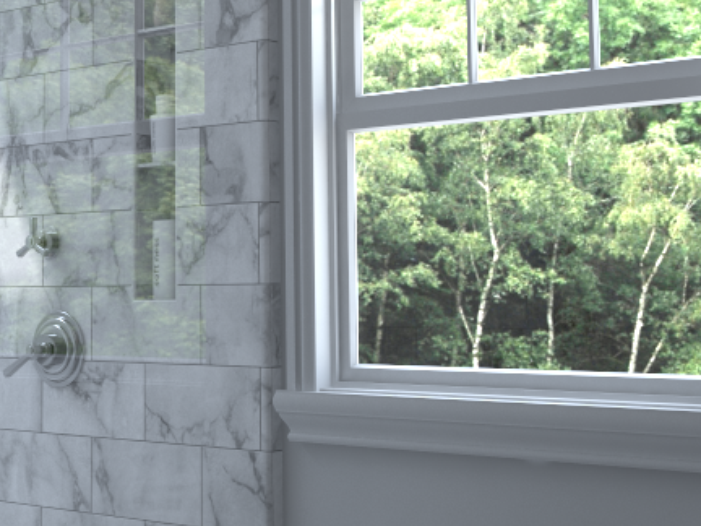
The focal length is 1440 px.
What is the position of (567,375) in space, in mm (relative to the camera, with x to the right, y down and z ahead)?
(372, 192, 2532)

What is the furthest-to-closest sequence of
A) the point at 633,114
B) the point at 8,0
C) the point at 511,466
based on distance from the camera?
the point at 633,114, the point at 8,0, the point at 511,466

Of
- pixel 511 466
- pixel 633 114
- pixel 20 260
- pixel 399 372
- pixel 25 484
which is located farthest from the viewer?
pixel 633 114

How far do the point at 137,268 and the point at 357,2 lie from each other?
299 cm

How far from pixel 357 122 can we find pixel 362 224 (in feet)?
41.2

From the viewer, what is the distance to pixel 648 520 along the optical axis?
2402mm

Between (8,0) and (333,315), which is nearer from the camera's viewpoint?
(333,315)

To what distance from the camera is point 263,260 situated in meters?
2.84

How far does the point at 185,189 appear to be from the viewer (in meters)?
5.92

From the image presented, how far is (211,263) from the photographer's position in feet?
19.1

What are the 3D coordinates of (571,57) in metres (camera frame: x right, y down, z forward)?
(2.34, -2.17, 15.22)

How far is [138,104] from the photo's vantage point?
6.04 metres

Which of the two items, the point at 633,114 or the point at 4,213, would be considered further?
the point at 633,114

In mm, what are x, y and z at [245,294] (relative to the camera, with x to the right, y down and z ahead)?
(-425, 126, 5842)

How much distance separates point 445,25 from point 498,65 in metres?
0.78

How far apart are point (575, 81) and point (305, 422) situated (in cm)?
82

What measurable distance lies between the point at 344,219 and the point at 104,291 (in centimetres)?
290

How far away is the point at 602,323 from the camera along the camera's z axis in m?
14.6

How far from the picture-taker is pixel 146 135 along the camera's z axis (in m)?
6.01

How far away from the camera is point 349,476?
2.76m

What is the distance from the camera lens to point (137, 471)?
5269 mm

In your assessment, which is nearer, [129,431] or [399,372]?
[399,372]

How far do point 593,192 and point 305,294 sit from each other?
12.3m
